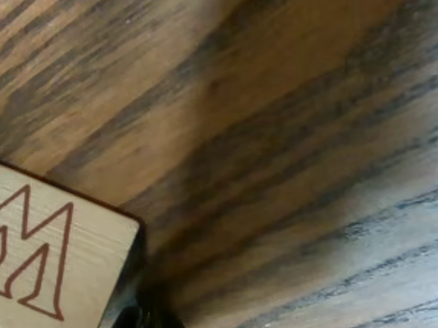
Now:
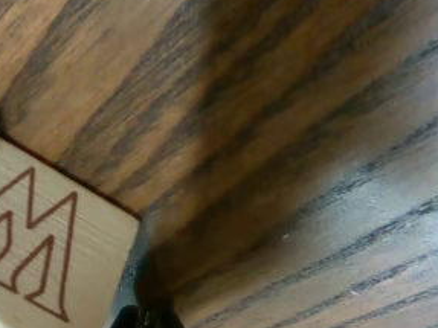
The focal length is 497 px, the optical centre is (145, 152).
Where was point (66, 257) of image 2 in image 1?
moved
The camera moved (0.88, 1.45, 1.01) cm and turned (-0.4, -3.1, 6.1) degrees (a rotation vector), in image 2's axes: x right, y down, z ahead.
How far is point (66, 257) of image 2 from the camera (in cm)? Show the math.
In image 1: it moved, so can't triangulate
Estimated depth ≈ 7.1 cm
